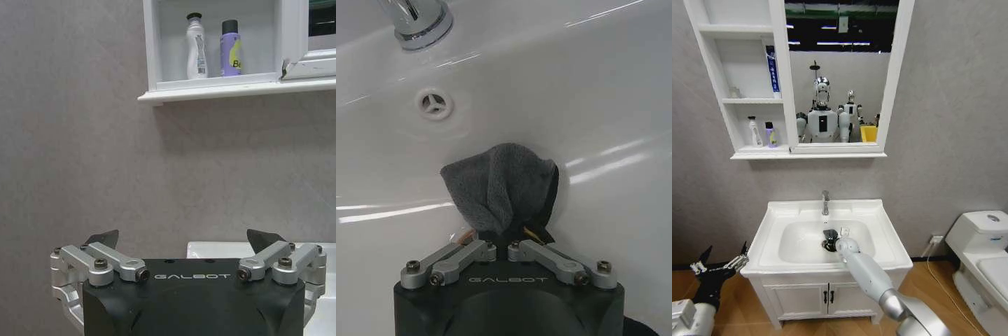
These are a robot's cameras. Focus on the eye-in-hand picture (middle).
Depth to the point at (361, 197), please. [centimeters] 25.4 centimeters
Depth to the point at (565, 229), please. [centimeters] 22.9 centimeters
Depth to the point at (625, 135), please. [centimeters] 21.3 centimeters
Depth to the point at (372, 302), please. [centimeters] 25.1 centimeters
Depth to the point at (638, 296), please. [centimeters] 20.7 centimeters
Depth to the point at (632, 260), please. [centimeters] 21.5 centimeters
